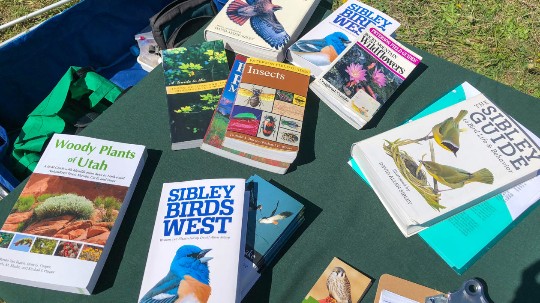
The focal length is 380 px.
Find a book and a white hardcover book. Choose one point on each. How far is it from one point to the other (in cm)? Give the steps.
Book: at (267, 227), depth ≈ 49.8 cm
White hardcover book: at (197, 242), depth ≈ 48.3 cm
Difference in the image plane ≈ 9.1 cm
Depth difference = 49.8 − 48.3 = 1.5 cm
Total distance = √(difference in the image plane² + depth difference²) = √(9.1² + 1.5²) = 9.2 cm
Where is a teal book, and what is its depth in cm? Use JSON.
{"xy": [193, 90], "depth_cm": 60.8}
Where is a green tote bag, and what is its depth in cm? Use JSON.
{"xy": [62, 114], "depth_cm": 69.0}
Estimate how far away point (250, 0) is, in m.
0.685
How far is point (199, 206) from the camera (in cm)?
51.4
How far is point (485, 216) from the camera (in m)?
0.522
